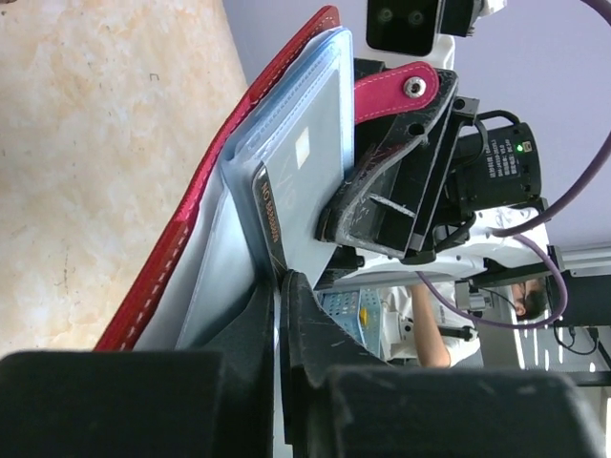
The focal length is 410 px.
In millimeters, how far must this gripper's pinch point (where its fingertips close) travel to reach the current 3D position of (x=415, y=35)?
175

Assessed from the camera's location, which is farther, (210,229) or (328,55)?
(328,55)

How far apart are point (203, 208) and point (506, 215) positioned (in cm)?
40.7

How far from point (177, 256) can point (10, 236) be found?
214mm

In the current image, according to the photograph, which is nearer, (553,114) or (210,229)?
(210,229)

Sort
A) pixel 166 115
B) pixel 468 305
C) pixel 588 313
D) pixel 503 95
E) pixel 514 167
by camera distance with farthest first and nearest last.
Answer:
1. pixel 468 305
2. pixel 588 313
3. pixel 503 95
4. pixel 166 115
5. pixel 514 167

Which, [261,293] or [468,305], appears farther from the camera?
[468,305]

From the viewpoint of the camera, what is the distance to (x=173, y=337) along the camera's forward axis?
94mm

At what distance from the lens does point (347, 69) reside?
0.463 ft

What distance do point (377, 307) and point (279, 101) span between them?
1.039 metres

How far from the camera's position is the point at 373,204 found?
0.200 m

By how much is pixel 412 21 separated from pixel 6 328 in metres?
0.297

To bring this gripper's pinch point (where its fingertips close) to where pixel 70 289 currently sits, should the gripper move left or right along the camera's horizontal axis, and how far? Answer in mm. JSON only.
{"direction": "left", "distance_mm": 158}

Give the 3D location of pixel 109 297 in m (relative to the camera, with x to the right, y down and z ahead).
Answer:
(-0.154, 0.053, 0.315)

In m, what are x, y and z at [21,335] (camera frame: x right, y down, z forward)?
(-0.174, 0.065, 0.241)

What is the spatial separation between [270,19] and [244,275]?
2.128ft

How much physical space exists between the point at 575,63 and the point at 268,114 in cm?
69.1

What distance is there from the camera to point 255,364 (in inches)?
2.89

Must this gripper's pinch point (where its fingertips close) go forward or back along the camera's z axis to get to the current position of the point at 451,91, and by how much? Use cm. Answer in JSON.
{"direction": "forward", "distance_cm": 6.2}

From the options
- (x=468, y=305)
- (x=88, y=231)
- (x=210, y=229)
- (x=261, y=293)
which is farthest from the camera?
(x=468, y=305)

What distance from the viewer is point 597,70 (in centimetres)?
62.4

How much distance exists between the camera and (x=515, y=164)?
28.3 centimetres

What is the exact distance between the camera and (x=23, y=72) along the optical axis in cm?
26.7

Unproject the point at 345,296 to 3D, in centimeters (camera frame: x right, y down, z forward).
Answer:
(8.3, 14.4, 89.0)

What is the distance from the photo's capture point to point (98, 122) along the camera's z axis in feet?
1.083

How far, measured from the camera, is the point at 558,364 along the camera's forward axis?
4.273 meters

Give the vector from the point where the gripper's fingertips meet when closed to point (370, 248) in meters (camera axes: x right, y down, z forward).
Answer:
(0.039, -0.010, 0.052)
